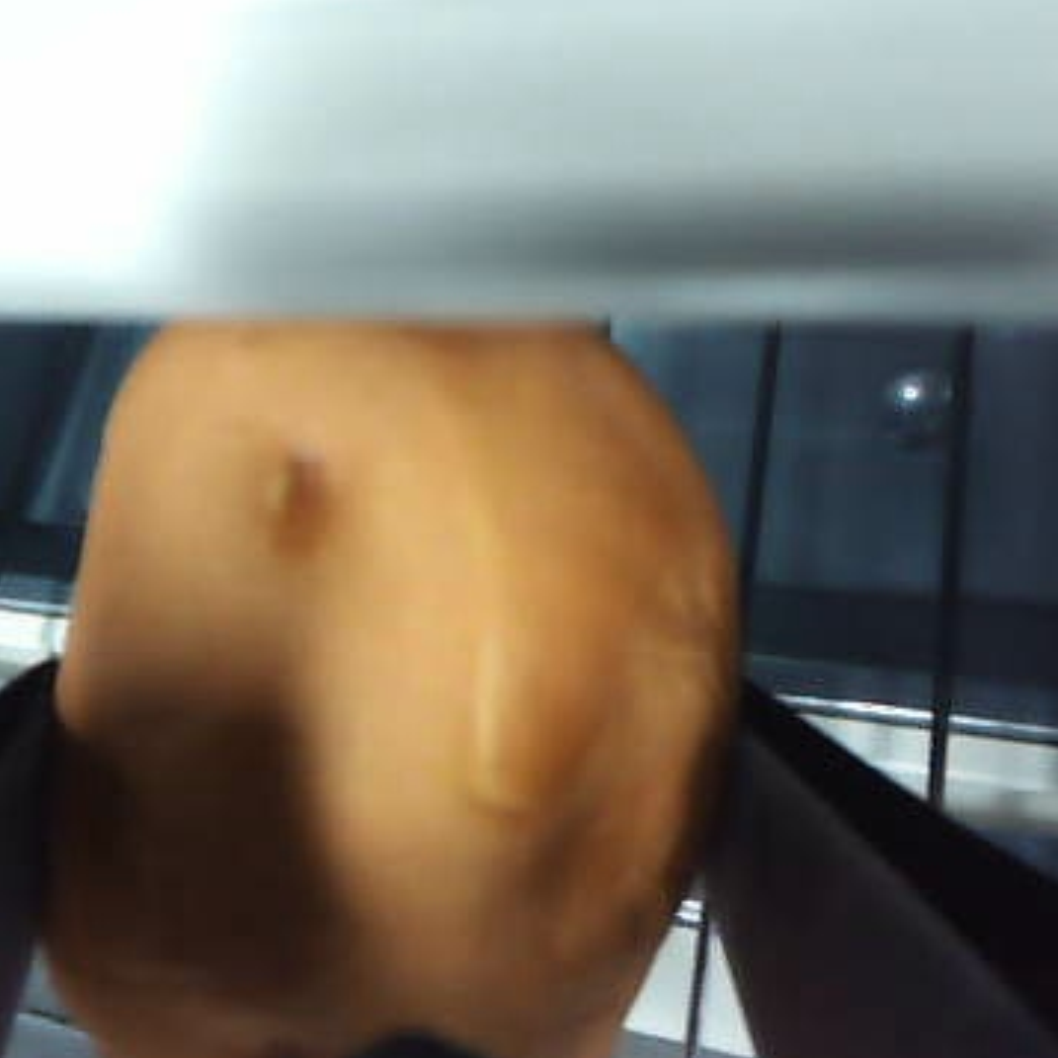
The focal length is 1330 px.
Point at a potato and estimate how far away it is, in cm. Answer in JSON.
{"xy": [395, 689], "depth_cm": 9.6}
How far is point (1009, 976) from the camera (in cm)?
7.9
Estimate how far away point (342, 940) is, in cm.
9.7
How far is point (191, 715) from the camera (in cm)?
10.0
